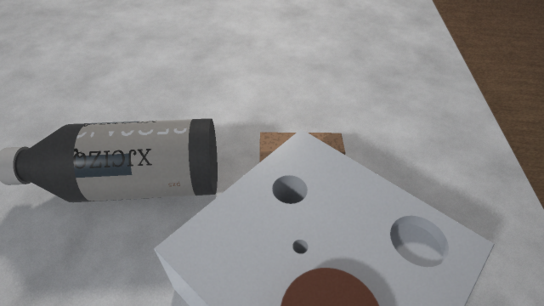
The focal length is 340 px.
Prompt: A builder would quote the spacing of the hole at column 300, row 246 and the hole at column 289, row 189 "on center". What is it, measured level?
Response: 41 mm

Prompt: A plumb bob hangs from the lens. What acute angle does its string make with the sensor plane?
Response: 47 degrees

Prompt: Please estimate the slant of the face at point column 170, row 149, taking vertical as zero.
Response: 60 degrees

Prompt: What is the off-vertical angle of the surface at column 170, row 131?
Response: 89 degrees

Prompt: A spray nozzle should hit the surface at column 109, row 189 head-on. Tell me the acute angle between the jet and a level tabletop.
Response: 4 degrees

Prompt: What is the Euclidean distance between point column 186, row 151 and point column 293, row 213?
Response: 94 mm

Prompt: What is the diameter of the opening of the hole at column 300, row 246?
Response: 9 mm

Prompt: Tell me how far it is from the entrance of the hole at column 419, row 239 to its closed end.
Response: 10 mm

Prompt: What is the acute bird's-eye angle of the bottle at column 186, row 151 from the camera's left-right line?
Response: 5 degrees

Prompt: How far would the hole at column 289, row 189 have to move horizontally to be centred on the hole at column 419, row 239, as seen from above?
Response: 83 mm

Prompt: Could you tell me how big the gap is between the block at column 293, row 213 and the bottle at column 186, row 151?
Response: 28 mm

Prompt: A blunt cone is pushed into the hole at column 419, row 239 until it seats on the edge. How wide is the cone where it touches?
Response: 33 mm

